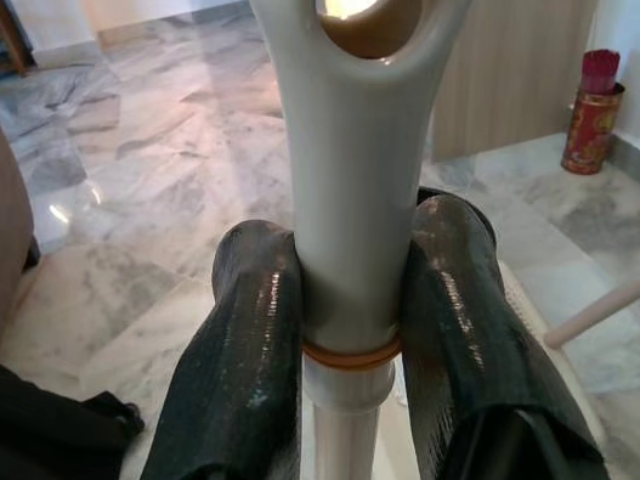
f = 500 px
Of the point at 221,250 and the white broom handle at 346,174, the one farther from the camera is the point at 221,250.
Measured from the camera, the point at 567,212 is 119 centimetres away.
The extra depth of the point at 587,1 over the point at 260,274 is 113 centimetres.
